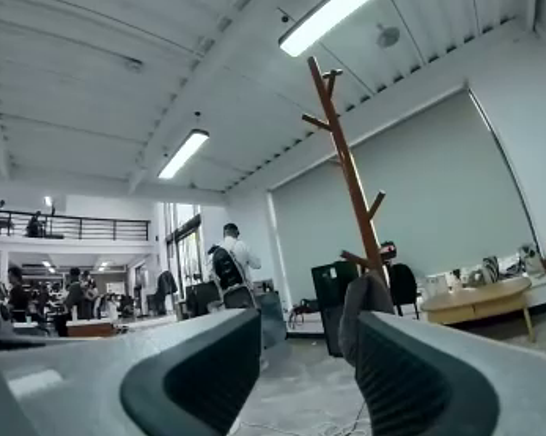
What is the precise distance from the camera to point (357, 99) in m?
2.671

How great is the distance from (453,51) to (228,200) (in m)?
4.539

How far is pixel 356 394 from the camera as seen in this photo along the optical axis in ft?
5.068

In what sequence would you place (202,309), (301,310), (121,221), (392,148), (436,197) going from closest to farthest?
1. (436,197)
2. (392,148)
3. (301,310)
4. (202,309)
5. (121,221)

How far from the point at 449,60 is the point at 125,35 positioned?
3.224 m

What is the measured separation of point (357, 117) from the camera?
110.97 inches

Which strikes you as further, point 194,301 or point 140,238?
point 140,238

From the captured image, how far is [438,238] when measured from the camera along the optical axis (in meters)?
2.323

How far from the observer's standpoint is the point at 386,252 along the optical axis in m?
2.019

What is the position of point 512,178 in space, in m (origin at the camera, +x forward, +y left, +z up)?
(1.710, -2.447, 0.369)

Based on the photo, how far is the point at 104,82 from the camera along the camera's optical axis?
1845 millimetres

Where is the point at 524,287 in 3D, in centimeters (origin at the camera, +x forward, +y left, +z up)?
(122.4, -191.7, -59.5)

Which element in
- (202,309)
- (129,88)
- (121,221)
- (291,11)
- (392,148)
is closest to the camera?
(291,11)

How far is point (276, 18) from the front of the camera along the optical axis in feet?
4.989

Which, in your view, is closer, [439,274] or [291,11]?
[291,11]

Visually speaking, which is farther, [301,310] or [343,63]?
[301,310]

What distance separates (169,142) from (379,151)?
2.786m

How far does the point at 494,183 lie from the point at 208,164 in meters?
3.897

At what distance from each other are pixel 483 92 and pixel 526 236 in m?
1.616

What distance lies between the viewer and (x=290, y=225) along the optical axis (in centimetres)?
403.2

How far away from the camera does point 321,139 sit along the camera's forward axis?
3.267m

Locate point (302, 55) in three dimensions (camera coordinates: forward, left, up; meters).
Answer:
(1.932, -0.244, 1.519)

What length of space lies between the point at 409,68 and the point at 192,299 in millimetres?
5105
